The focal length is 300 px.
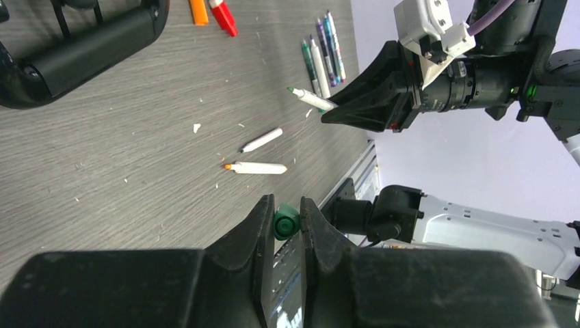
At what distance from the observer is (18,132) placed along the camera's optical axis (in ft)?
0.554

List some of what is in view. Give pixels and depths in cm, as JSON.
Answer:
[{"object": "small green pen cap", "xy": [286, 221], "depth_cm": 12.5}]

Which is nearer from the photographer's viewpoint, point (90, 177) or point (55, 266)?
point (55, 266)

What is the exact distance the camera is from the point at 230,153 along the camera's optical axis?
320 millimetres

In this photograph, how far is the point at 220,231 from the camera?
307 mm

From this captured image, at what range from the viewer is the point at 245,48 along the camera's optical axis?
34.1 cm

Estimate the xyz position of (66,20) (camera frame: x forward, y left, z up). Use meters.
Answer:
(0.178, 0.136, 0.089)

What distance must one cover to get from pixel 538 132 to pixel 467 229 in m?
0.359

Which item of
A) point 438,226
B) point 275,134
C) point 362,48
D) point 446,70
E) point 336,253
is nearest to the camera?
point 336,253

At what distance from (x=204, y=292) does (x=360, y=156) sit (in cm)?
67.3

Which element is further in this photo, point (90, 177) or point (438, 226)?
point (438, 226)

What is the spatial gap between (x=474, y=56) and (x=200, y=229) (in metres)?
0.331

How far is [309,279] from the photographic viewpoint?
0.064m

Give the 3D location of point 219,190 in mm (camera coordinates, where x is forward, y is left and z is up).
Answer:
(307, 73, -26)

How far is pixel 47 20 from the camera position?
6.92 inches

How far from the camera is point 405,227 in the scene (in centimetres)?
44.9

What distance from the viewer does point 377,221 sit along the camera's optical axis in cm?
47.1

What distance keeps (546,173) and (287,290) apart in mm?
612
